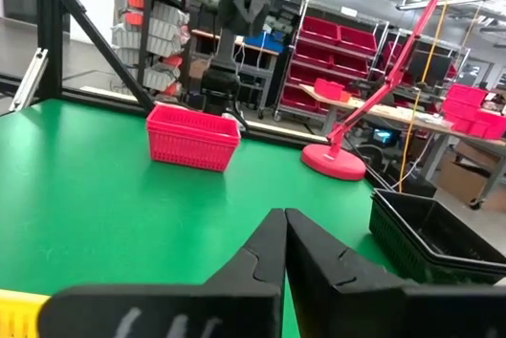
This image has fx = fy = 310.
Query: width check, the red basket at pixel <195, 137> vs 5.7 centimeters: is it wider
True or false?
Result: True.
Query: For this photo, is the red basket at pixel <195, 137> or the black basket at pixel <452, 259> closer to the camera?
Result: black basket
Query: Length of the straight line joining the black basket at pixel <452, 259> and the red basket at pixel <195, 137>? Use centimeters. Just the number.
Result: 36.8
